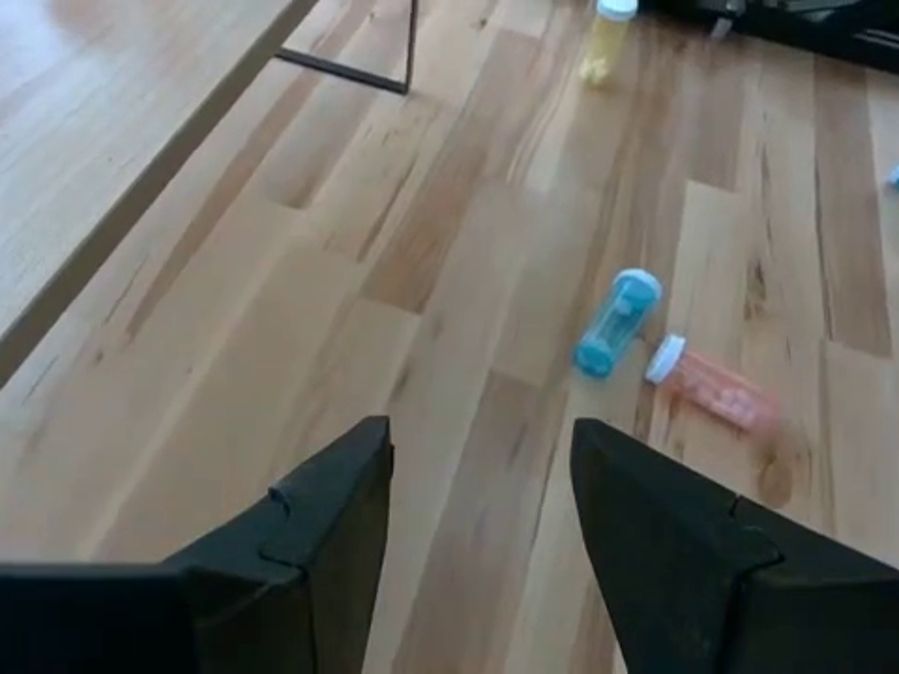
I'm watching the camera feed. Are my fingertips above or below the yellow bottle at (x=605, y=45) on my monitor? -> Below.
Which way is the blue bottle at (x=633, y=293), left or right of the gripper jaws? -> Right.
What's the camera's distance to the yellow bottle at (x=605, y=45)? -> ~43.2 cm.
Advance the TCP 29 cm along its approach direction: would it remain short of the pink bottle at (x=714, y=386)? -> No.
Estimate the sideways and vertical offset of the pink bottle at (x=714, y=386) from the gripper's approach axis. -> 13.4 cm right, then 7.4 cm down.
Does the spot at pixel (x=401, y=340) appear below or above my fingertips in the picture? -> Above.
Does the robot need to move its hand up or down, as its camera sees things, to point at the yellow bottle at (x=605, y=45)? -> Up.
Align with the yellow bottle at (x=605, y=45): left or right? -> Right.
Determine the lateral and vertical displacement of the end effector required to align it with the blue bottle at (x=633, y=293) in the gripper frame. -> 9.7 cm right, then 3.3 cm down.
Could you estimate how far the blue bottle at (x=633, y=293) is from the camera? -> ~33.2 cm.
